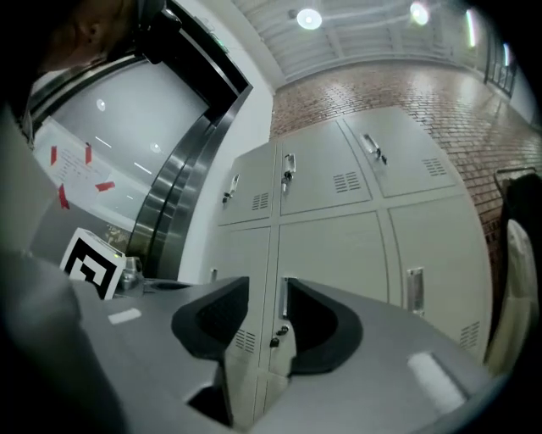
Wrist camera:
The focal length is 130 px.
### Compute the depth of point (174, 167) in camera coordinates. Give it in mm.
585 millimetres.

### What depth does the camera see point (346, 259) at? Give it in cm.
25.4 centimetres.

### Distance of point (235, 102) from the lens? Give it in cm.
82.6 centimetres.

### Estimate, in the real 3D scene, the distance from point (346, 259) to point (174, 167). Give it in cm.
86.6 centimetres.

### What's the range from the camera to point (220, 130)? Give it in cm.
65.5 centimetres.

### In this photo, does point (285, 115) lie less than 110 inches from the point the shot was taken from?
Yes.

